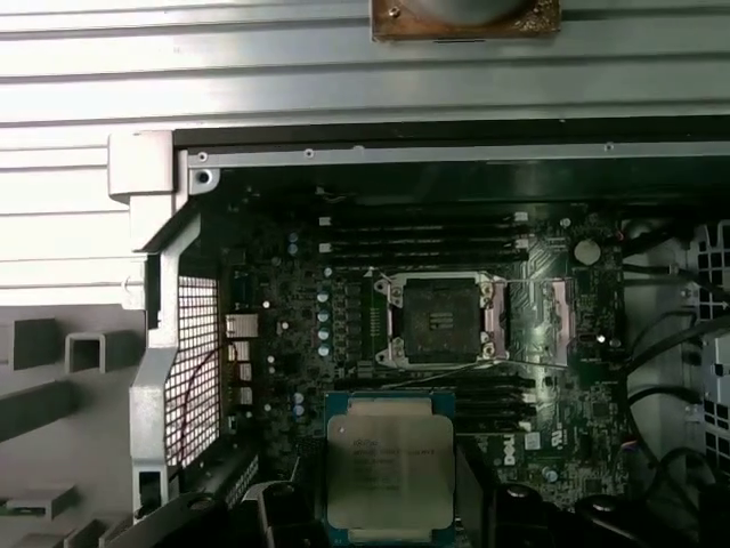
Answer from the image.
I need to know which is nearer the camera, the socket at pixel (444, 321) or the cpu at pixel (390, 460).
the cpu

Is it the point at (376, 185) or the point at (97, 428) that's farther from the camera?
the point at (97, 428)

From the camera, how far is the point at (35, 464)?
37.1 cm

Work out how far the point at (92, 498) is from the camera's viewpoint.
36.9 cm

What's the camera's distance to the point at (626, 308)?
36.3 cm

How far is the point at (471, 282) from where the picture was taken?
35.1 cm

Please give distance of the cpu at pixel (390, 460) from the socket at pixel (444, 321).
20.9 cm

